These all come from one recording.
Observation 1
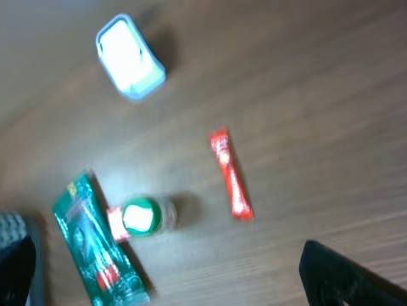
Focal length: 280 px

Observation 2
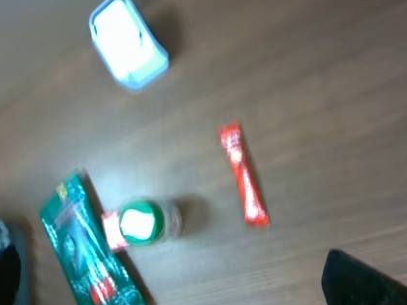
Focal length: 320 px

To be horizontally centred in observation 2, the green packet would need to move right.
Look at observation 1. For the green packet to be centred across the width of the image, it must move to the right.
